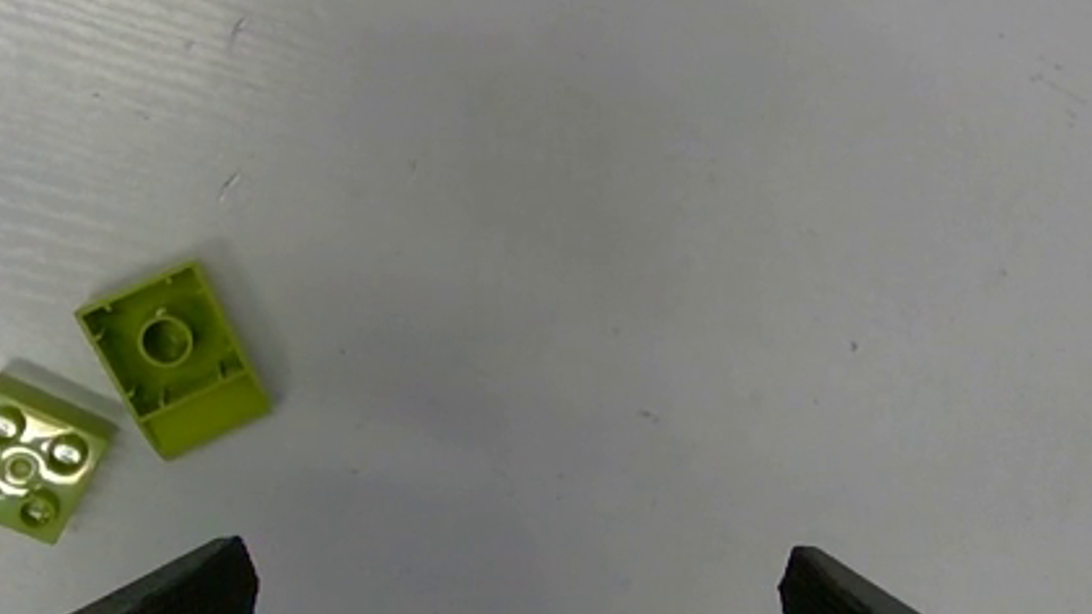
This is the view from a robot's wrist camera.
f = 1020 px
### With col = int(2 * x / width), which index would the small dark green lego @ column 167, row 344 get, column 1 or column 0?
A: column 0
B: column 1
A

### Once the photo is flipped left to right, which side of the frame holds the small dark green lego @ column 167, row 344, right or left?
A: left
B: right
B

